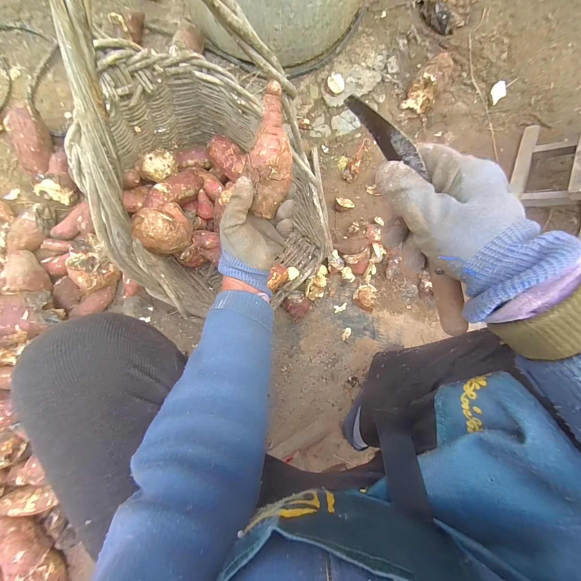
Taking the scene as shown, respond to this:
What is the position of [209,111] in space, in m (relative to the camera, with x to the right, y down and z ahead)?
(-0.163, -0.359, 0.516)

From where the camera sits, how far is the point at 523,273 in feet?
0.511

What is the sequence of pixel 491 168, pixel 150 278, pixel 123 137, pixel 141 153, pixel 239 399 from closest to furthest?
pixel 491 168 < pixel 239 399 < pixel 150 278 < pixel 123 137 < pixel 141 153

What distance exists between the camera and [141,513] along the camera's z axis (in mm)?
164

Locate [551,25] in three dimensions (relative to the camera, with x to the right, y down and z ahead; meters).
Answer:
(0.695, -0.706, 0.684)

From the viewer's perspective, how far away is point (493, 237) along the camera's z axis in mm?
162

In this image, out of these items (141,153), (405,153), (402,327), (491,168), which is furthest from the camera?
(402,327)

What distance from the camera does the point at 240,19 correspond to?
0.220 metres

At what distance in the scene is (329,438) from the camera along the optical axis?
59.8 cm

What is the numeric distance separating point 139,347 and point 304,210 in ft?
1.443

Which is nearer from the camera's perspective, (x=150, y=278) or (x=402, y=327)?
(x=150, y=278)

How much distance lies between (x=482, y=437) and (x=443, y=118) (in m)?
0.819

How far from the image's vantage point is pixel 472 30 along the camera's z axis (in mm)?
687

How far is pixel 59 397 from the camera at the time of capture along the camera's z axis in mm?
214

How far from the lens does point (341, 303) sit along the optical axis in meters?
0.644

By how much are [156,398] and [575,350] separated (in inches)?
13.15

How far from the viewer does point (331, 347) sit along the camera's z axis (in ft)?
2.075

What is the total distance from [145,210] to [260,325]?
355 mm

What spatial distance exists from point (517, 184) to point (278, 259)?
0.650 meters

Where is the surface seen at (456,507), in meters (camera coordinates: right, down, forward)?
(0.140, 0.183, 0.216)

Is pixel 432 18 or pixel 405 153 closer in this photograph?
pixel 405 153

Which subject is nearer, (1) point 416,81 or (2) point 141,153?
(2) point 141,153

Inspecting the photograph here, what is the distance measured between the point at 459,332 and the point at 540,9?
1.017m
